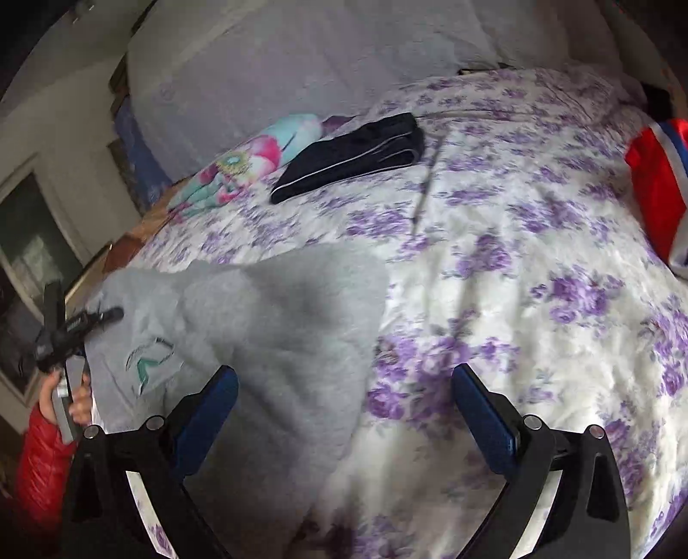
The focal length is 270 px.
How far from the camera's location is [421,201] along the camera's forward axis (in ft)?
0.84

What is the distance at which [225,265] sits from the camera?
0.673 feet

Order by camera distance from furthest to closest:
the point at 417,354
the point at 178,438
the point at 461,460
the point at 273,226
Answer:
the point at 273,226 > the point at 417,354 > the point at 461,460 > the point at 178,438

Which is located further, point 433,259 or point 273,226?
point 273,226

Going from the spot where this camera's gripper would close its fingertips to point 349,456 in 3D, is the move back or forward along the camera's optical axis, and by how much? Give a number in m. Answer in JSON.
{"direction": "back", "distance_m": 0.026}

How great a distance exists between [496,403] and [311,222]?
277mm

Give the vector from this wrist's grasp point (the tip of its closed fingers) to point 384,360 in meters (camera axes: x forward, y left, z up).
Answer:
(0.009, -0.020, 0.000)

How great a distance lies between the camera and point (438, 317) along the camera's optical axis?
0.482ft

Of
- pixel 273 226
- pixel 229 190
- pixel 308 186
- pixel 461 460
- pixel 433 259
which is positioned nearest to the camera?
pixel 461 460

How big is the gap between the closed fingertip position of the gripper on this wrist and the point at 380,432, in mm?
37

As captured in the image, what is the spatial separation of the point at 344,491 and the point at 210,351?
0.355 ft

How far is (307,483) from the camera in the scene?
86mm

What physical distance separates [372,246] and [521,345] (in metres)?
0.14

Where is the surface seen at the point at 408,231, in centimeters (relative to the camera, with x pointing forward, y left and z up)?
(22.0, -5.4, 5.2)

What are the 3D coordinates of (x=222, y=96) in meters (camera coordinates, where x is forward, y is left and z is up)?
(0.729, 0.470, 0.750)

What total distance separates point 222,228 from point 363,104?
58.3 cm

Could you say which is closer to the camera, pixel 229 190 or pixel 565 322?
pixel 565 322

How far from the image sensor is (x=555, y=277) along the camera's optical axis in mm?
125

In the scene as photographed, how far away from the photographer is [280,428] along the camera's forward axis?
9.7cm

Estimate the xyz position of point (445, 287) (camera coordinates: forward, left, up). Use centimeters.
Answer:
(16.1, -6.4, 0.4)

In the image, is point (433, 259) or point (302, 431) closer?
point (302, 431)

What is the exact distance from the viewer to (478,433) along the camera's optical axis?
0.256ft

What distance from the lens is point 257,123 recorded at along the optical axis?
2.655 ft

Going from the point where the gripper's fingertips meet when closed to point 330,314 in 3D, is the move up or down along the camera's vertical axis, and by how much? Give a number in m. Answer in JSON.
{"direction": "up", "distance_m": 0.026}

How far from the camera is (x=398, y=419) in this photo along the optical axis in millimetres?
110

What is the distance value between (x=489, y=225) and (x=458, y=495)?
0.19 meters

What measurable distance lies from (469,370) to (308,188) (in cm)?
38.8
